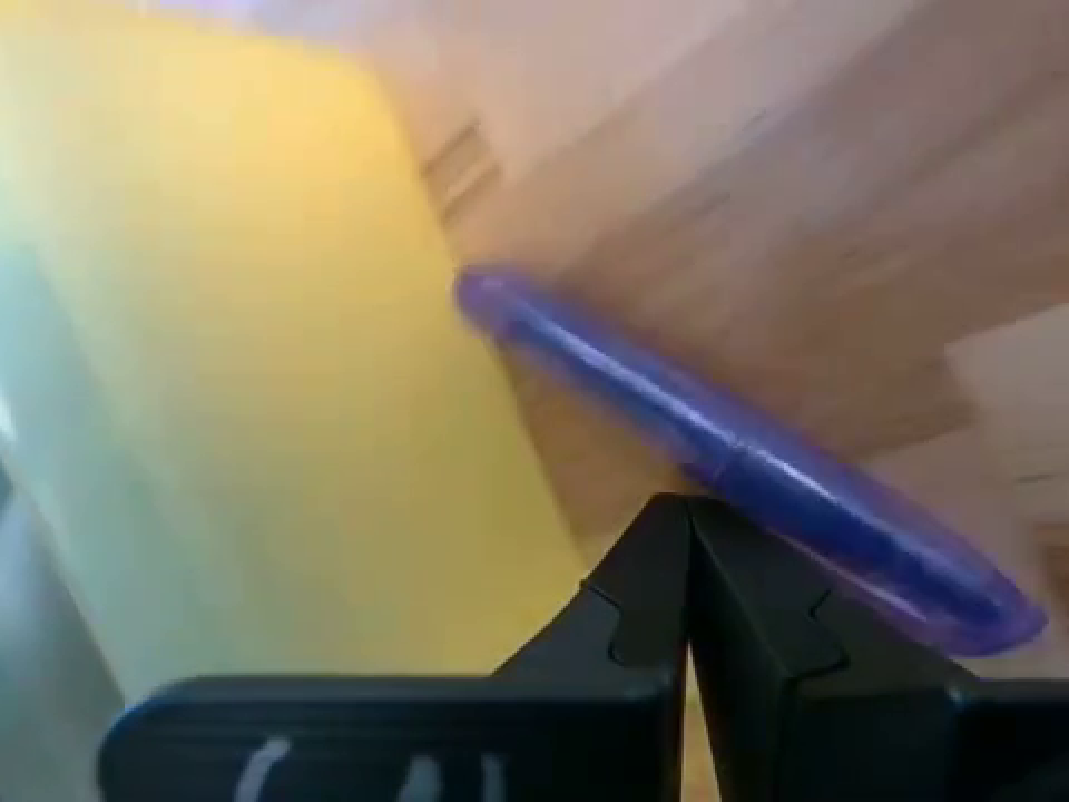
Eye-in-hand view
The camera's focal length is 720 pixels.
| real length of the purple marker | 0.09 meters. |
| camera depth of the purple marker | 0.09 meters. |
